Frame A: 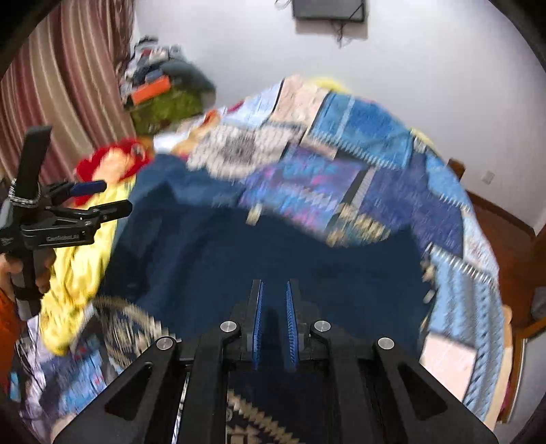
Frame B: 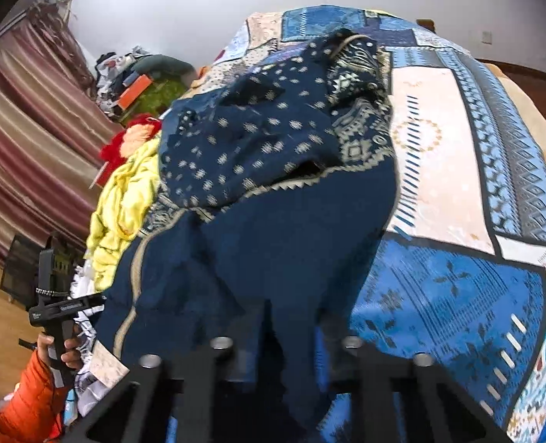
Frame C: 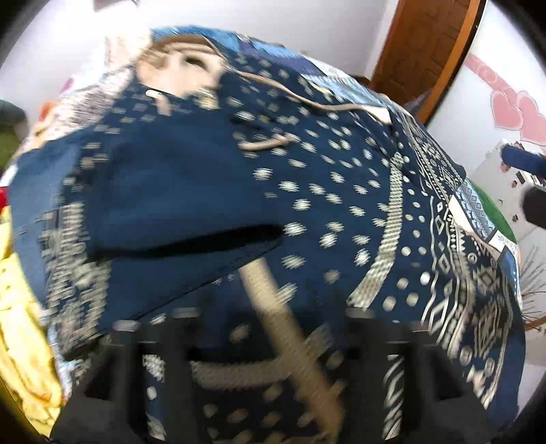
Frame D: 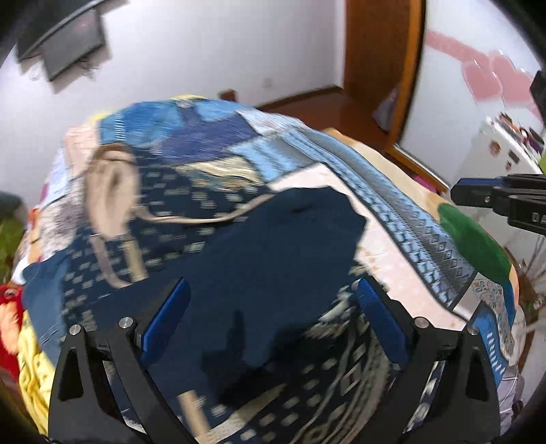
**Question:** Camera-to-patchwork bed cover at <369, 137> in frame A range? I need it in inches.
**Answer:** That's 17.2 in.

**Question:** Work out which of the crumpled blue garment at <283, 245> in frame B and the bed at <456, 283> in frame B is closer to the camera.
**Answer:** The bed is nearer the lens.

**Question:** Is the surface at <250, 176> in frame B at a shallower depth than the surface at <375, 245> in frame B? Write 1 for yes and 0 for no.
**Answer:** 0

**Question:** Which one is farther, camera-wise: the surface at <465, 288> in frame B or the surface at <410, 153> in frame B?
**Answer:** The surface at <410, 153> in frame B is the more distant one.

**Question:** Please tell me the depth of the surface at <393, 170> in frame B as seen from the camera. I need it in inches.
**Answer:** I'd estimate 6.4 in.

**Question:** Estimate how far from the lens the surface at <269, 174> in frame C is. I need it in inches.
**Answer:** I'd estimate 6.6 in.

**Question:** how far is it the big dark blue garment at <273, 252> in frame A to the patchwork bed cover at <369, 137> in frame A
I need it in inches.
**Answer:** It comes to 15.7 in.

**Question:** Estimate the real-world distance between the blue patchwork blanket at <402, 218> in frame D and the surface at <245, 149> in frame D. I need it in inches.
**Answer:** About 11.1 in apart.

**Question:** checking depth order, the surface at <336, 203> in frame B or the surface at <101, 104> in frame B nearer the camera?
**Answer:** The surface at <336, 203> in frame B sits closer.

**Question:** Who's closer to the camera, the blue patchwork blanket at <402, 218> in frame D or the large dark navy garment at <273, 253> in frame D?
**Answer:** The large dark navy garment sits closer.

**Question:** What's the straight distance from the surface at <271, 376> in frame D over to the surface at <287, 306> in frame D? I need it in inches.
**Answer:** ~2.6 in

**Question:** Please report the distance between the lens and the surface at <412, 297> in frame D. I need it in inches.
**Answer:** The camera is 7.1 in from the surface at <412, 297> in frame D.

